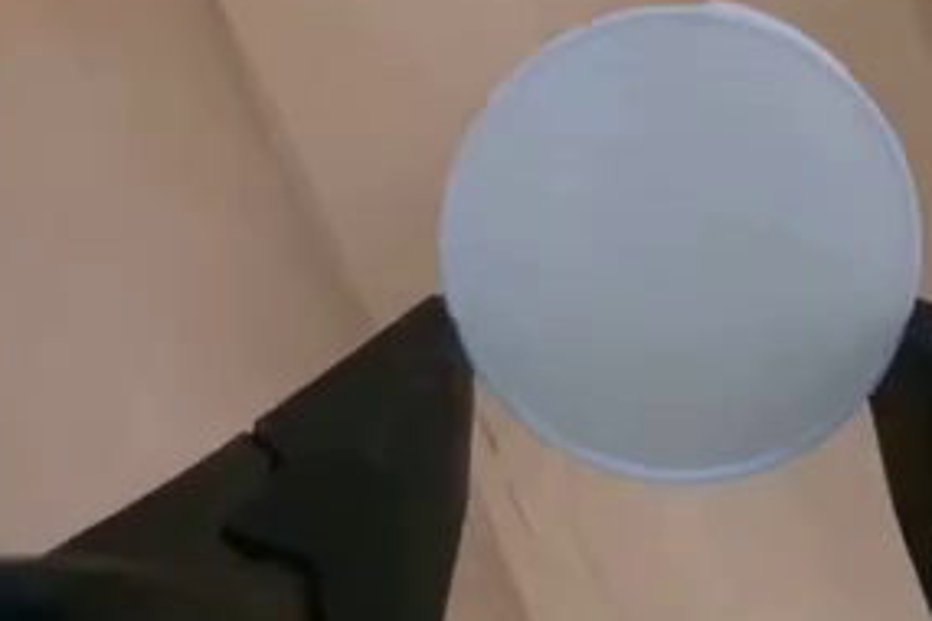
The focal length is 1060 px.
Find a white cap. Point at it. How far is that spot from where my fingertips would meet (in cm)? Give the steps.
Where the fingertips would meet: pixel (688, 335), depth ≈ 10.9 cm
White cap: pixel (681, 201), depth ≈ 9.8 cm
Ahead = object depth - fingertip depth = 9.8 - 10.9 = -1.1 cm
Right of the fingertips ≈ -0.2 cm
Down from the fingertips ≈ -1.4 cm
Straight-line distance = √(ahead² + right² + down²) = √((-1.1)² + (-0.2)² + (-1.4)²) = 1.8 cm
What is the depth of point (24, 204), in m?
0.199
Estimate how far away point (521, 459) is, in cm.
19.5
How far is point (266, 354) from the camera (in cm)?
19.7
